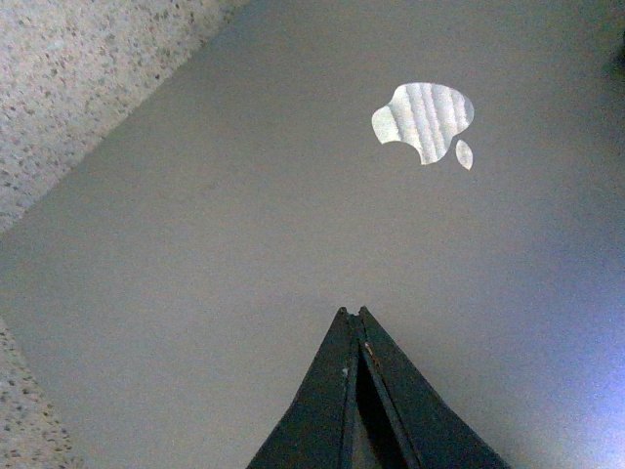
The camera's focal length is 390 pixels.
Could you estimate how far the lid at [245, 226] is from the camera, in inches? 5.2 in
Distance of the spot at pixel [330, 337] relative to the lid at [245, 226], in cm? 6.0 cm
